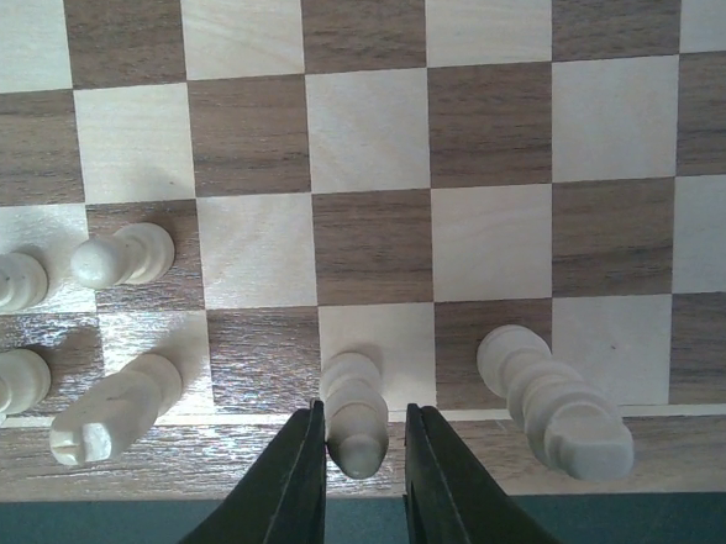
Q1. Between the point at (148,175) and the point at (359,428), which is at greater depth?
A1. the point at (148,175)

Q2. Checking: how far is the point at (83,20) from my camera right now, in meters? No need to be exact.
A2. Its depth is about 0.12 m.

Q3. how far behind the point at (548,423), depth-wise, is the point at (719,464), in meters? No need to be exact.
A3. The point at (719,464) is farther by 0.05 m.

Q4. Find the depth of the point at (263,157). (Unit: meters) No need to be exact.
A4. The camera is 0.12 m from the point at (263,157).

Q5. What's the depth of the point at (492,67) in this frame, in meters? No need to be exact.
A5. About 0.12 m.

